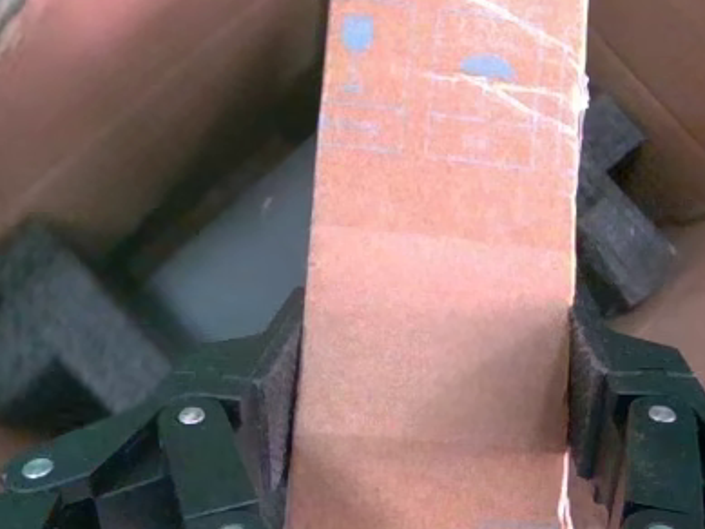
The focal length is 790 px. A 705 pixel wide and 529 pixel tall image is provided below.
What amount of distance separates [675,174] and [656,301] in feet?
0.288

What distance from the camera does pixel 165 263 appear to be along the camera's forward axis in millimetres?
545

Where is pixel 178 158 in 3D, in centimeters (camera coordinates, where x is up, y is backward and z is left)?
(6.5, -50.0, 10.7)

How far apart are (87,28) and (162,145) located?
0.131 meters

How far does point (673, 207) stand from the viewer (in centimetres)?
50.5

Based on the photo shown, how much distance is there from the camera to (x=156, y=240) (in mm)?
542

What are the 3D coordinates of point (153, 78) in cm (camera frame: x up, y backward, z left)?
(9.5, -41.3, 10.1)

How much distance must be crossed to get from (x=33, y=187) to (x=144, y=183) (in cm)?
8.9

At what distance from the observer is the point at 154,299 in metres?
0.542

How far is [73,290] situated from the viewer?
17.08 inches

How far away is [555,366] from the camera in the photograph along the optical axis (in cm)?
14.3

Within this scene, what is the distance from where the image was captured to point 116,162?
0.450 metres

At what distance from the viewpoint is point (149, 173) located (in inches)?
19.20

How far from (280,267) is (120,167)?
0.437ft

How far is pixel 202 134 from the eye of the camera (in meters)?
0.502

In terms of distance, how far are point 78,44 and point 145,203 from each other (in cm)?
17.3

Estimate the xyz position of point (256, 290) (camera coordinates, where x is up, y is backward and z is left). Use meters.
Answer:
(-0.018, -0.544, 0.065)
